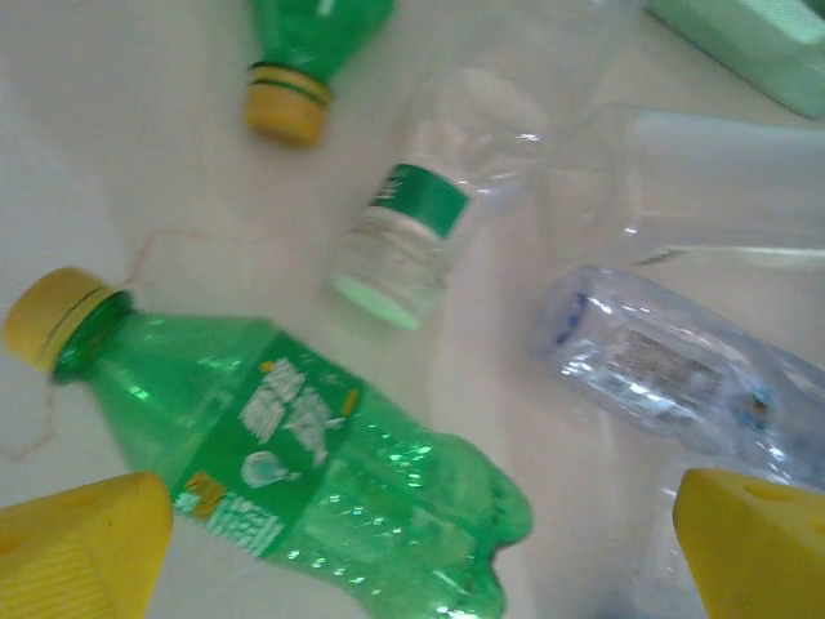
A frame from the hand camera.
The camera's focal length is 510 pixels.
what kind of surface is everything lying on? a plain, pale off-white surface
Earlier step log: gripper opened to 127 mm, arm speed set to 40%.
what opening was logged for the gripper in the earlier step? 127 mm
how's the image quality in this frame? It's soft and a bit blurry, with fine print hard to read.
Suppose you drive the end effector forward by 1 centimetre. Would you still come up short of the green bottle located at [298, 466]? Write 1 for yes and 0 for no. 1
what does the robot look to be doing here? probably picking up or sorting plastic bottles
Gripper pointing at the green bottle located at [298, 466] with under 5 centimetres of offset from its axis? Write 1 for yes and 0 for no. 1
